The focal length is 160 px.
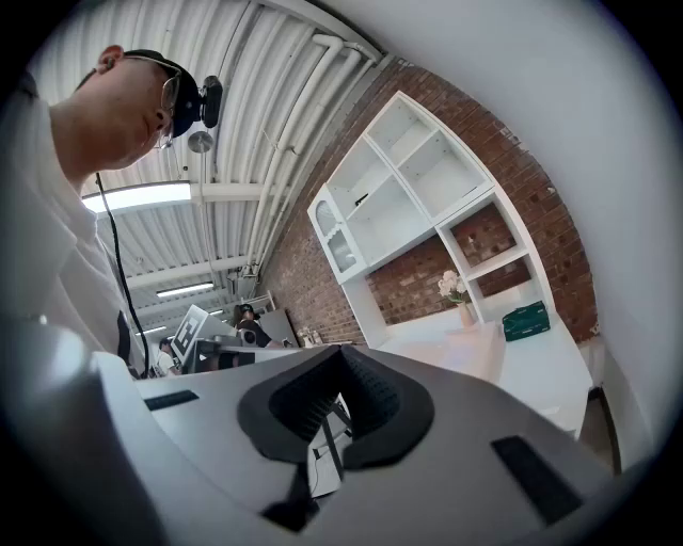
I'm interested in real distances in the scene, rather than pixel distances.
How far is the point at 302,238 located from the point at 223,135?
148.0cm

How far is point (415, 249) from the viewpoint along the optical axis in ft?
3.238

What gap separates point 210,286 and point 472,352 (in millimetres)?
4087

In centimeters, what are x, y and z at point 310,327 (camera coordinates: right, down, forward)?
(-46.3, 88.3, 229.1)

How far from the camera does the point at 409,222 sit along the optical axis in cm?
91.5

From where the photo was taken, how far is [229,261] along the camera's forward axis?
3.103 metres

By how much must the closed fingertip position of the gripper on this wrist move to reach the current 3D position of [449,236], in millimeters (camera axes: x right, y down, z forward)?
(514, -203, 562)

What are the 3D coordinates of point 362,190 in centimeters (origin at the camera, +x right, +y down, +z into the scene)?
(15.5, -57.6, 112.3)

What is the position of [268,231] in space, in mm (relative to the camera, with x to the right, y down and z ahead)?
(-1105, -552, 2306)

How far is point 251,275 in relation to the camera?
3.426 m

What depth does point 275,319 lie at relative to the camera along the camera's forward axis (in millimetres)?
2653

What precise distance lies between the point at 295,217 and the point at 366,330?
1.741 metres

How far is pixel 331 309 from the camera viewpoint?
182.1cm

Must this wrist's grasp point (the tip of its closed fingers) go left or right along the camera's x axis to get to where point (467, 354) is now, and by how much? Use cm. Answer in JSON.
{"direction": "right", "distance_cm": 47.1}

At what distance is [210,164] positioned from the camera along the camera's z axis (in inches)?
51.73

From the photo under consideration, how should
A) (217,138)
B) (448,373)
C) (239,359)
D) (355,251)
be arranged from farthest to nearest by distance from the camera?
(217,138) > (355,251) > (239,359) > (448,373)

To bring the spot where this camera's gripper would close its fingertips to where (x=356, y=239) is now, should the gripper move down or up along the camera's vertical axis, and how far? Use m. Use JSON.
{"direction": "up", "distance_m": 0.224}

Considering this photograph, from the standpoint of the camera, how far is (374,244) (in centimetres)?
102.1

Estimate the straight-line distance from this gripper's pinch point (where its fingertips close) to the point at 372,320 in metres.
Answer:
1.087

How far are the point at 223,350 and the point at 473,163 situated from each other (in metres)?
0.843

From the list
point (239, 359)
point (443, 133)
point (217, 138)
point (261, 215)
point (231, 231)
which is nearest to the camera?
point (239, 359)

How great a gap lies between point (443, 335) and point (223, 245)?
138.54 inches

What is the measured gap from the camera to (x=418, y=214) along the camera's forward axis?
0.862 metres

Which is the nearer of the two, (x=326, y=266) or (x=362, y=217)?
(x=362, y=217)

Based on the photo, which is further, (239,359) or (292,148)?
(292,148)

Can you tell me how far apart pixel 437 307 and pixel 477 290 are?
0.361 m

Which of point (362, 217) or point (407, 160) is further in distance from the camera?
point (362, 217)
